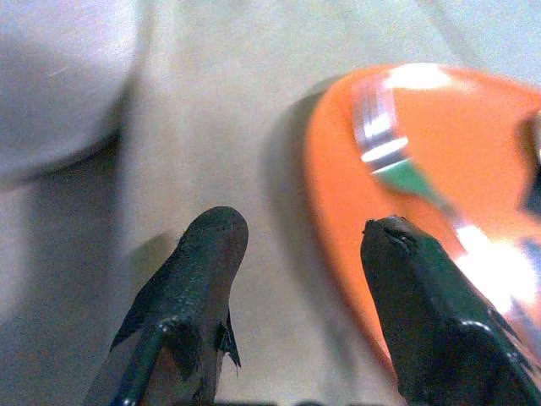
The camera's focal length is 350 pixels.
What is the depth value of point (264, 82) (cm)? 19.6 centimeters.
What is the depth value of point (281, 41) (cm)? 21.5 centimeters.
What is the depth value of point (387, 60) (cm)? 23.9 centimeters.
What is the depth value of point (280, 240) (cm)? 14.6 centimeters.
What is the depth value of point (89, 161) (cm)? 15.2 centimeters.
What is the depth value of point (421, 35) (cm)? 26.5 centimeters.
